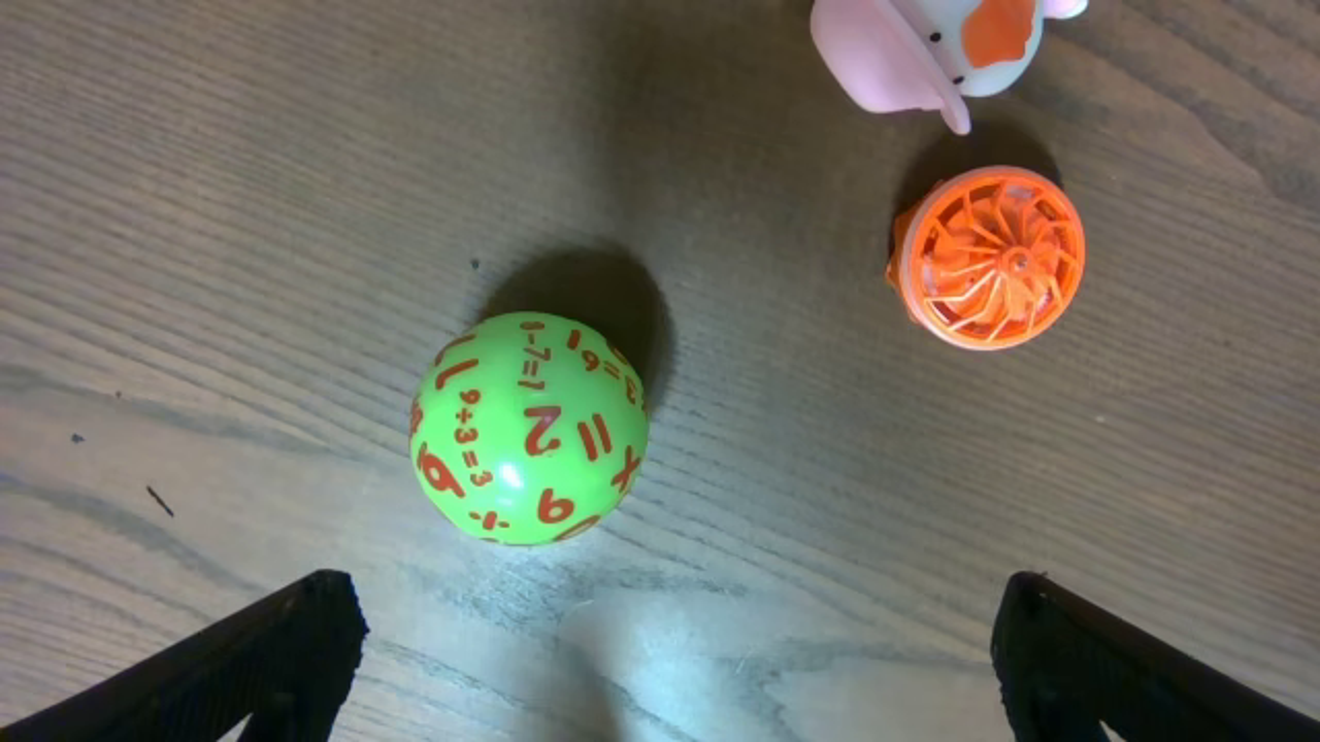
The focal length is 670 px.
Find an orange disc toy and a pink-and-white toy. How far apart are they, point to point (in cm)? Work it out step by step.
Orange disc toy: at (986, 260), depth: about 18.6 cm
Pink-and-white toy: at (918, 52), depth: about 16.1 cm
Offset across the image: about 5.4 cm
Depth offset = 18.6 - 16.1 = 2.5 cm
Straight-line distance = sqrt(offset across the image^2 + depth offset^2) = sqrt(5.4^2 + 2.5^2) = 6.0 cm
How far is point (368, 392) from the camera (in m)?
0.227
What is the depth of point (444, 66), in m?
0.202
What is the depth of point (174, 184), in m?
0.212
